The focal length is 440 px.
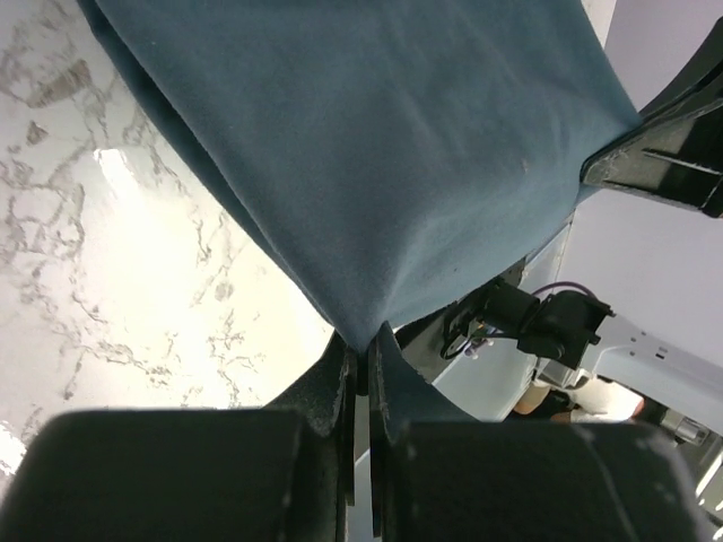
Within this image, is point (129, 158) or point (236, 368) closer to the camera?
point (129, 158)

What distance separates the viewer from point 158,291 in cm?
23.7

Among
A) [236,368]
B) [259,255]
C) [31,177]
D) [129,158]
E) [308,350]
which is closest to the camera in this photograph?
[31,177]

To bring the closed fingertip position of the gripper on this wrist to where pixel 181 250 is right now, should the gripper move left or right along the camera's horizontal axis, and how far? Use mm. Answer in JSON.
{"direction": "left", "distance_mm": 99}

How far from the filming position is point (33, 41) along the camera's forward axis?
0.158m

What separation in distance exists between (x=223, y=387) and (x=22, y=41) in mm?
221

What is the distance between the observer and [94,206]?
0.642 ft

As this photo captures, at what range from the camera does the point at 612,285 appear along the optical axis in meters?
0.797

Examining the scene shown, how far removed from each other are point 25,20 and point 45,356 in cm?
14.2

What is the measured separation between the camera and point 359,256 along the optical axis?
13.9 centimetres

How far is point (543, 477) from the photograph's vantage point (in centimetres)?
3.1

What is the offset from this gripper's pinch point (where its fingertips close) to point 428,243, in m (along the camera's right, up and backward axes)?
(0.024, 0.029, -0.014)

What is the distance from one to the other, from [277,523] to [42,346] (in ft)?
0.740

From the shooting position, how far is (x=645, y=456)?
1.25 inches

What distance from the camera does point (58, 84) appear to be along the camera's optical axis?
168 mm

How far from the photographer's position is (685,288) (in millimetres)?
710

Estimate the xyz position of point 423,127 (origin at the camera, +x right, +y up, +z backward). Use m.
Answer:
(0.022, 0.059, -0.180)

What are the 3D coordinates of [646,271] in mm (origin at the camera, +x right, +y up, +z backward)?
(472, 2, -743)

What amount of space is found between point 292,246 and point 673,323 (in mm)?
825

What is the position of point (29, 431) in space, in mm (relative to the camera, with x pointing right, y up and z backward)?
(-166, -78, -215)

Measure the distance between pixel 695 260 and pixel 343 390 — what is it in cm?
79.0

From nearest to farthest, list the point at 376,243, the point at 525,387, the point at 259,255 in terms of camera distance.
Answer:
the point at 376,243
the point at 259,255
the point at 525,387

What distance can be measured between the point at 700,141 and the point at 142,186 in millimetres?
297

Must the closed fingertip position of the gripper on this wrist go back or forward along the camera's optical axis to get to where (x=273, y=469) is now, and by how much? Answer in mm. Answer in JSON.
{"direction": "back", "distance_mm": 117}

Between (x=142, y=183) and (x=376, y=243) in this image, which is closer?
(x=376, y=243)

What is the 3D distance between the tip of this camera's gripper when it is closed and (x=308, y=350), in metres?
0.223
